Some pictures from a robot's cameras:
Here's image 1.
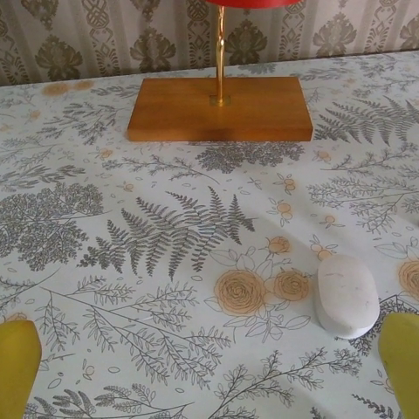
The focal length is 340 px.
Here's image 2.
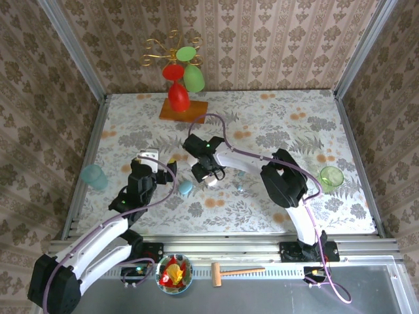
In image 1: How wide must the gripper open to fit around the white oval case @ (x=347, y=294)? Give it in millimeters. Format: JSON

{"estimate_mm": 43}

